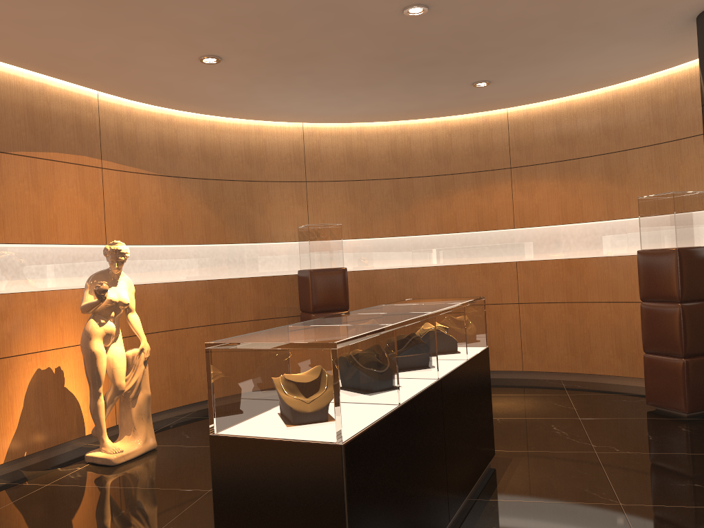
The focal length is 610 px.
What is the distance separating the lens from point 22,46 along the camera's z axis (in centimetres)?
461

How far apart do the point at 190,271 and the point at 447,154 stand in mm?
3477

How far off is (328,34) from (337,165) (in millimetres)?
3045

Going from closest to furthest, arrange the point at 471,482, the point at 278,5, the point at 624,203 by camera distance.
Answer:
the point at 471,482
the point at 278,5
the point at 624,203

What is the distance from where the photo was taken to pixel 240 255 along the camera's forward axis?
283 inches

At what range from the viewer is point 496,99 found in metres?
6.95

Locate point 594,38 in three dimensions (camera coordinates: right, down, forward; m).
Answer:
(2.06, -1.91, 5.17)

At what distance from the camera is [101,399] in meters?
5.08

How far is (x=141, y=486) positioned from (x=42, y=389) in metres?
1.45

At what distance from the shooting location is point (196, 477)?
179 inches

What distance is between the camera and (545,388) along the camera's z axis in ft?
22.7

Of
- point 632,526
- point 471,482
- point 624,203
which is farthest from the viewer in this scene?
point 624,203

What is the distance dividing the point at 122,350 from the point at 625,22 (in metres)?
4.92

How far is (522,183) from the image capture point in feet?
24.3

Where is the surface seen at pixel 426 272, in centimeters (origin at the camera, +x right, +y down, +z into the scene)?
(95, 11, 779)

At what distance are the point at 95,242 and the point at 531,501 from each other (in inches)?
174

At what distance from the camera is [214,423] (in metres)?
2.47

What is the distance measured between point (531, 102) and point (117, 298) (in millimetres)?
5078

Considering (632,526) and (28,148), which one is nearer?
(632,526)

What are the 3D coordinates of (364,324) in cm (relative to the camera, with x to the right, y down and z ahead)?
(6, 28, 289)

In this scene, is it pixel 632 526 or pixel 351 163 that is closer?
pixel 632 526

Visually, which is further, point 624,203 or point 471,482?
point 624,203

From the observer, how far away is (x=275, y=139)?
7.48m
